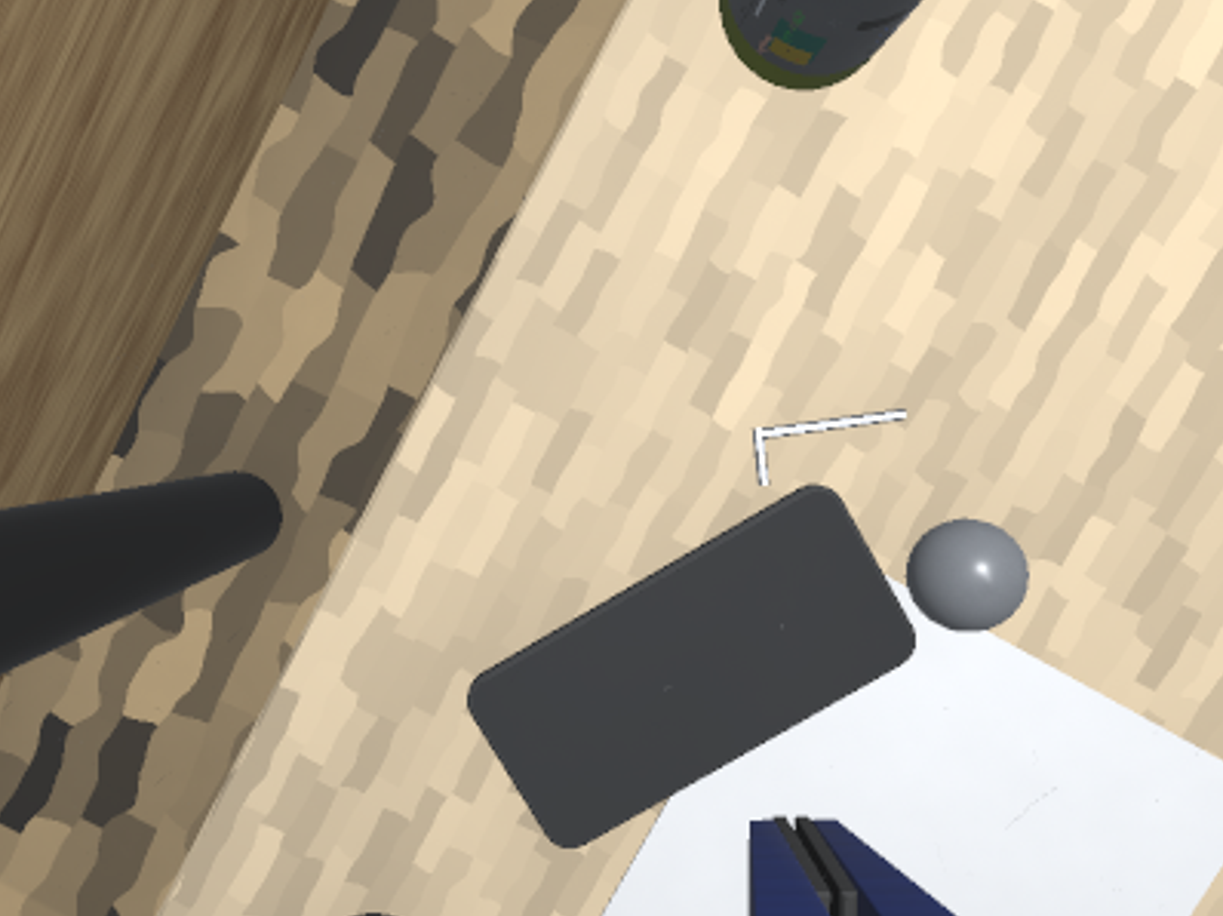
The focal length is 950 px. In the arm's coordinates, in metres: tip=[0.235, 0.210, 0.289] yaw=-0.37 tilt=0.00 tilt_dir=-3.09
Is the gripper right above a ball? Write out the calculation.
Ball: at (966, 576)
Going straight down, the gripper lands at: (636, 568)
Offset right in the picture ≈ 0.106 m
Offset up in the picture ≈ 0.003 m
Picture right, in the arm's axes = (cos(yaw), sin(yaw)) = (cos(-0.37), sin(-0.37)) = (0.932, -0.362)
Picture up, in the arm's axes = (-sin(yaw), cos(yaw)) = (0.362, 0.932)
Move = offset right · picture right + offset up · picture up = 0.106 · (0.932, -0.362) + 0.003 · (0.362, 0.932) = (0.100, -0.036) m
Target = tip + move = (0.235, 0.210) + (0.100, -0.036) = (0.335, 0.174) m
Length of the move = √(0.100² + (-0.036)²) = 0.106 m
Lined up (within 0.02 m)? 0.106 ≥ 0.02, so no
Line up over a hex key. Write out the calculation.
Hex key: at (812, 428)
Going straight down, the gripper lands at: (636, 568)
Offset right in the picture ≈ 0.064 m
Offset up in the picture ≈ 0.052 m
Picture right, in the arm's axes = (cos(yaw), sin(yaw)) = (cos(-0.37), sin(-0.37)) = (0.932, -0.362)
Picture up, in the arm's axes = (-sin(yaw), cos(yaw)) = (0.362, 0.932)
Move = offset right · picture right + offset up · picture up = 0.064 · (0.932, -0.362) + 0.052 · (0.362, 0.932) = (0.078, 0.025) m
Target = tip + move = (0.235, 0.210) + (0.078, 0.025) = (0.313, 0.235) m
Length of the move = √(0.078² + 0.025²) = 0.082 m
Lined up to begin with (within 0.02 m)? 0.082 ≥ 0.02, so no
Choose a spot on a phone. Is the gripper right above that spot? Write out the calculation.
Phone: at (692, 668)
Going straight down, the gripper lands at: (636, 568)
Offset right in the picture ≈ 0.020 m
Offset up in the picture ≈ -0.036 m
Picture right, in the arm's axes = (cos(yaw), sin(yaw)) = (cos(-0.37), sin(-0.37)) = (0.932, -0.362)
Picture up, in the arm's axes = (-sin(yaw), cos(yaw)) = (0.362, 0.932)
Move = offset right · picture right + offset up · picture up = 0.020 · (0.932, -0.362) + (-0.036) · (0.362, 0.932) = (0.006, -0.041) m
Target = tip + move = (0.235, 0.210) + (0.006, -0.041) = (0.241, 0.169) m
Length of the move = √(0.006² + (-0.041)²) = 0.041 m
Lined up (within 0.02 m)? 0.041 ≥ 0.02, so no
